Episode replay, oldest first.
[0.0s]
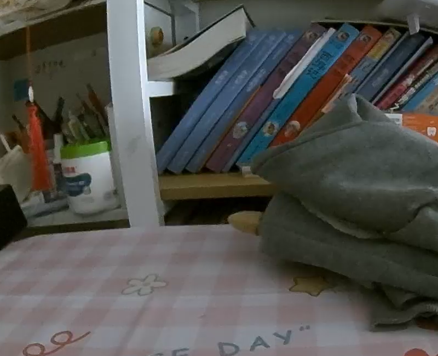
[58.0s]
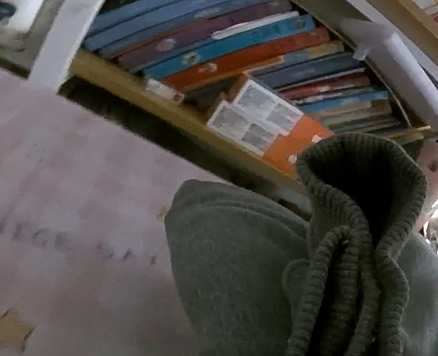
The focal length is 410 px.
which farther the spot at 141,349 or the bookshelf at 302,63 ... The bookshelf at 302,63.
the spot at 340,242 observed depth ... 3.7 inches.
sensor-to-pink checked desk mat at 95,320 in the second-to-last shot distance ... 11.3 inches.
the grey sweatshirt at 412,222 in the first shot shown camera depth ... 9.6 inches.
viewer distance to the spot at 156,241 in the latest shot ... 12.4 inches.
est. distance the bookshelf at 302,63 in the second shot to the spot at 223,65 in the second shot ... 4.3 inches.
